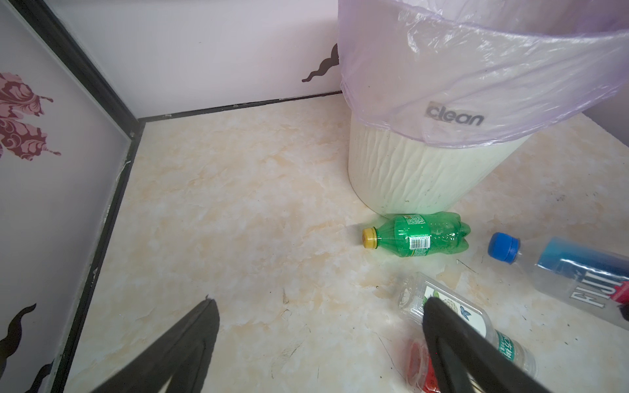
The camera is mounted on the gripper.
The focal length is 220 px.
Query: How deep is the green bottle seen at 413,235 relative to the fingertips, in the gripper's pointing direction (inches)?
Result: 7.8
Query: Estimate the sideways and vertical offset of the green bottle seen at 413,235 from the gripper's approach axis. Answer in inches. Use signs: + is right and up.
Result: +5.7, -4.7
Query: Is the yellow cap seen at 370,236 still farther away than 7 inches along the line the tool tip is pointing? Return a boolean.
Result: True
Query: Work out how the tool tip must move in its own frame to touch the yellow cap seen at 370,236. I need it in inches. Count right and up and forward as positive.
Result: +3.3, -5.1, +8.3
